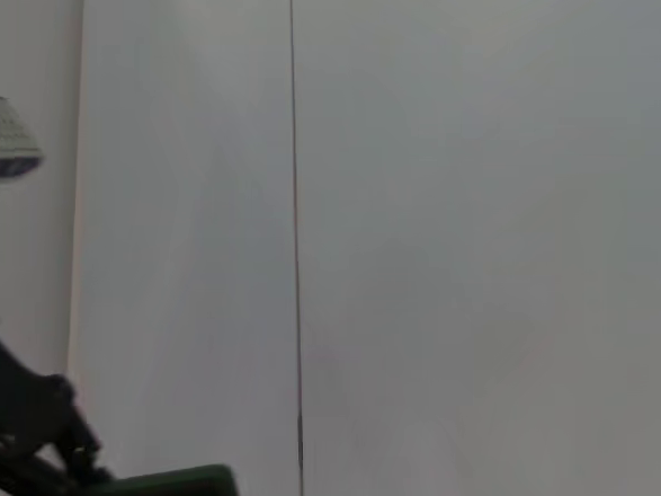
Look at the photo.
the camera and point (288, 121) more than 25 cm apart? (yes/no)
Yes
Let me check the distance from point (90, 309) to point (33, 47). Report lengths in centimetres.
Around 31.0 cm
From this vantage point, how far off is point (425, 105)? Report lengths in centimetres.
Around 53.1 cm
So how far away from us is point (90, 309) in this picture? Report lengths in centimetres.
Around 75.8 cm
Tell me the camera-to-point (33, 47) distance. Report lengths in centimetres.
Around 79.8 cm
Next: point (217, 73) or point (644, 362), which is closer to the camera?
Point (644, 362)
